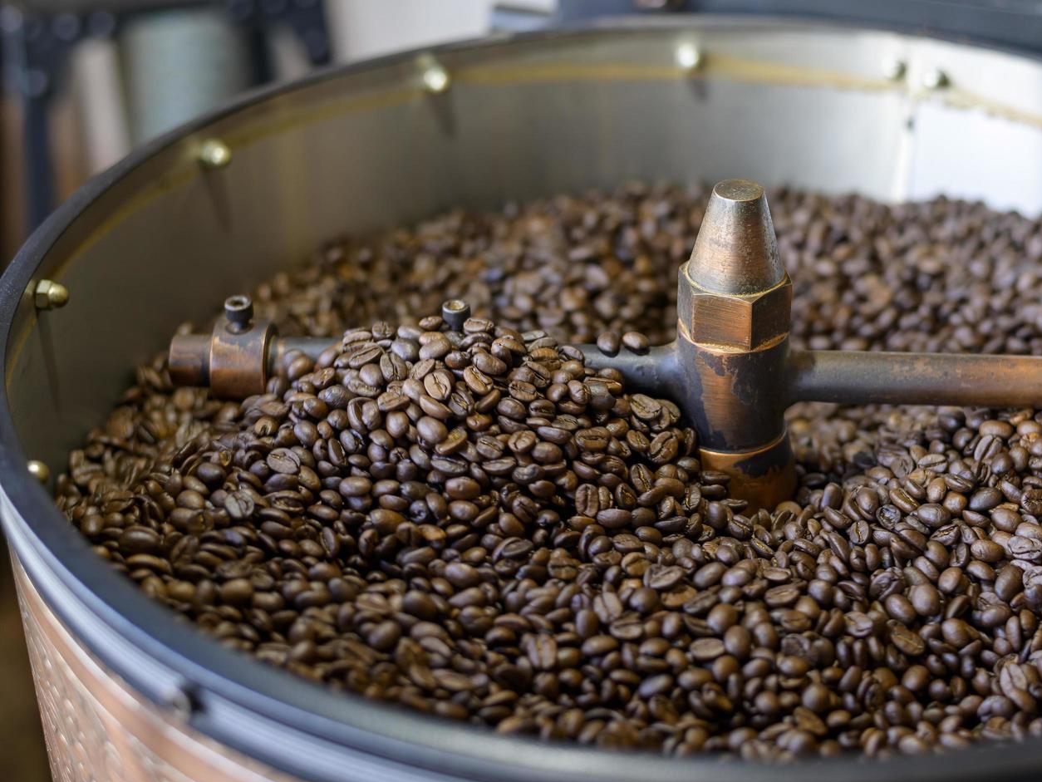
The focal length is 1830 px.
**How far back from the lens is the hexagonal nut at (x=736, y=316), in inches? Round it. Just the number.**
25

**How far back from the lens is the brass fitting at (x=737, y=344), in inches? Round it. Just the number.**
25

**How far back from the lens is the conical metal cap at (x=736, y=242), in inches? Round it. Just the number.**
24

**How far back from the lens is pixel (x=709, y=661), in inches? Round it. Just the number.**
22

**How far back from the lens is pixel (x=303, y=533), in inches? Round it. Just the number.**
23

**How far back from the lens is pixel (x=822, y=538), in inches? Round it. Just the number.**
25

